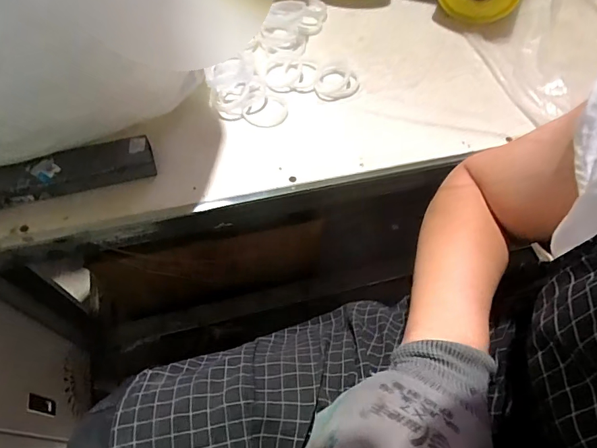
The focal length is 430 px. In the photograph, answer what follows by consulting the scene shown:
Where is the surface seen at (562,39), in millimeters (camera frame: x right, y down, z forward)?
(488, -341, 781)

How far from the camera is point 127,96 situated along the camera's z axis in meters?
0.49

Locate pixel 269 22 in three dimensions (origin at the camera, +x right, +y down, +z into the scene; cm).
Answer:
(-5.4, -37.7, 80.4)

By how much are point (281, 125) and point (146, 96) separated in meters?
0.20

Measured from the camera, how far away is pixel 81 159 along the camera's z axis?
0.53 meters

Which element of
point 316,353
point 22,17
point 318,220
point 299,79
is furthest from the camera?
point 318,220

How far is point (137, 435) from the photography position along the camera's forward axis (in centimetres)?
35.9

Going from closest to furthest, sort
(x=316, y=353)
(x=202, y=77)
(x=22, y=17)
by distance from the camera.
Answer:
1. (x=22, y=17)
2. (x=316, y=353)
3. (x=202, y=77)

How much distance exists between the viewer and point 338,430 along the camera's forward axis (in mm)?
239

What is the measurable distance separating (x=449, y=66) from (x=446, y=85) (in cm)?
4.8

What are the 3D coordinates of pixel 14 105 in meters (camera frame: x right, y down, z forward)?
(-0.281, -0.118, 0.434)

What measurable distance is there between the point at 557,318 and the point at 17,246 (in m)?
0.55

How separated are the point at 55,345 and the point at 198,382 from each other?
0.49 metres

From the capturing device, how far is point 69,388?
77.4 centimetres

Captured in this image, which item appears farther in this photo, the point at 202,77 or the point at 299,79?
the point at 299,79

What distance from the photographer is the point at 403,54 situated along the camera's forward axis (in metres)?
0.77

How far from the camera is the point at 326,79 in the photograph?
2.314 feet

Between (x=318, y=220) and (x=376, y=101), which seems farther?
(x=318, y=220)

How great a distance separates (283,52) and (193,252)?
0.41 m

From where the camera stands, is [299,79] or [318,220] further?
[318,220]

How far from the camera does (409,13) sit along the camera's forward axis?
35.36 inches

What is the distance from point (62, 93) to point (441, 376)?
44.5cm

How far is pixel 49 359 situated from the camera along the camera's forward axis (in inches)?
29.04
